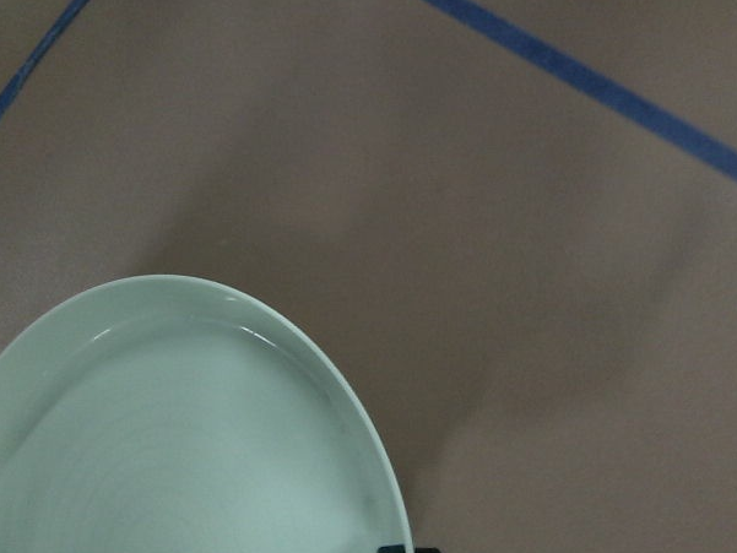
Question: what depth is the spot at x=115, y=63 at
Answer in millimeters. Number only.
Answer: 255

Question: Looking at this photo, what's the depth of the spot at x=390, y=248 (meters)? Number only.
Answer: 0.214

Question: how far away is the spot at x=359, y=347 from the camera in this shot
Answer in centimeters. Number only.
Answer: 21.1

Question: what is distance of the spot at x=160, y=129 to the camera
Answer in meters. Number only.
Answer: 0.244

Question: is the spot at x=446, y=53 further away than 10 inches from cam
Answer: No.

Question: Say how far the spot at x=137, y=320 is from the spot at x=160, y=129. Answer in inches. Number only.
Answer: 3.4

